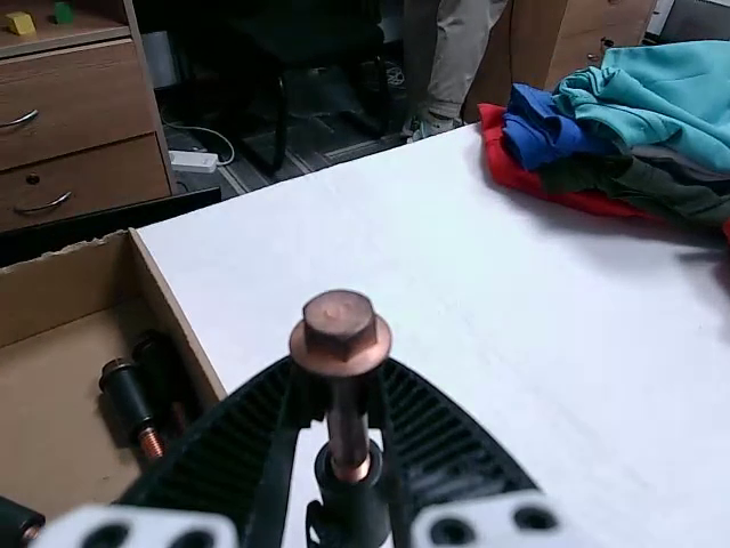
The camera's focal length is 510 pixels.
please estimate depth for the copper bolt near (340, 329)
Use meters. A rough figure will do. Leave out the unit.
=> 0.11
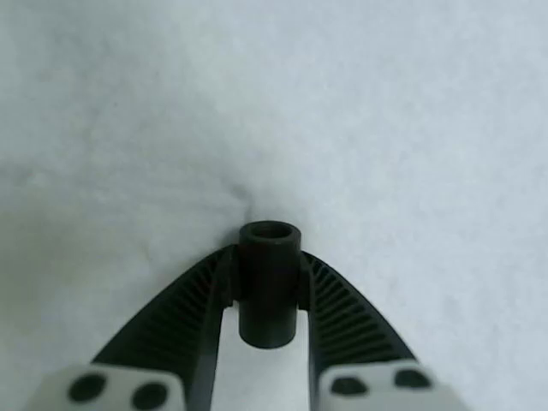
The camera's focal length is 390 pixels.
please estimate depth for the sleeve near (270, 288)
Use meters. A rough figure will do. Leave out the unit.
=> 0.13
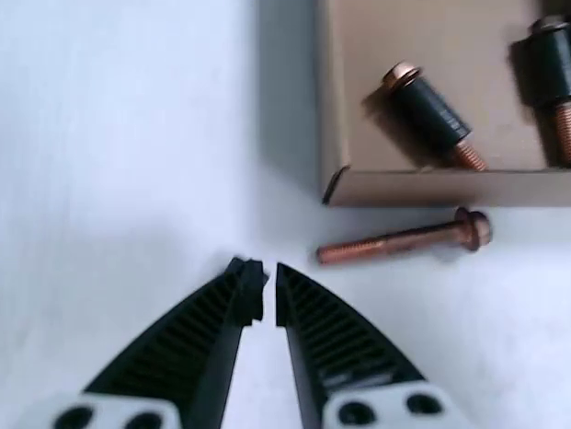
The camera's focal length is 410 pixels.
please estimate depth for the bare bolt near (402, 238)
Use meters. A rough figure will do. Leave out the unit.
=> 0.18
